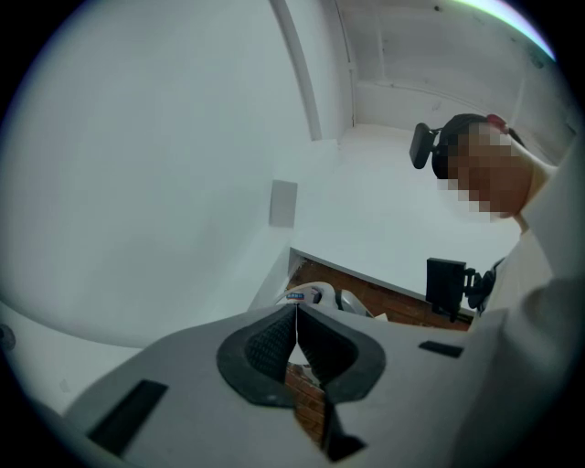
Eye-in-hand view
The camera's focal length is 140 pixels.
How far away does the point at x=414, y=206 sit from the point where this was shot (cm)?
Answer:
Approximately 64.4 centimetres.
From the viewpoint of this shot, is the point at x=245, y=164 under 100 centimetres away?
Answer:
Yes.
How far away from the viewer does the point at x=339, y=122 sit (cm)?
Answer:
103.3 centimetres, roughly.
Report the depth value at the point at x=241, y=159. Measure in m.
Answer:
Estimated at 0.514 metres.
